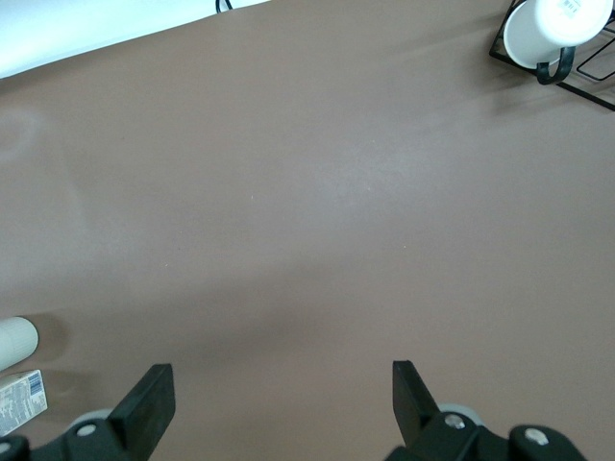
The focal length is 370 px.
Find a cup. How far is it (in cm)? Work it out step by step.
Position in the image: (14, 340)
Endpoints: (19, 317), (19, 362)
Size in the image = 362 − 317 = 45 px
Real size ≈ 7.3 cm
Distance from the camera = focal length × real size ÷ size in the image = 370 × 7.3 ÷ 45 = 60.0 cm
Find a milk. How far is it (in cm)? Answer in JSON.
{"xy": [19, 404], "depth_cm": 58.1}
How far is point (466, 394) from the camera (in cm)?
61.8
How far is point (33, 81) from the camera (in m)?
0.626
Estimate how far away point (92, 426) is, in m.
0.104
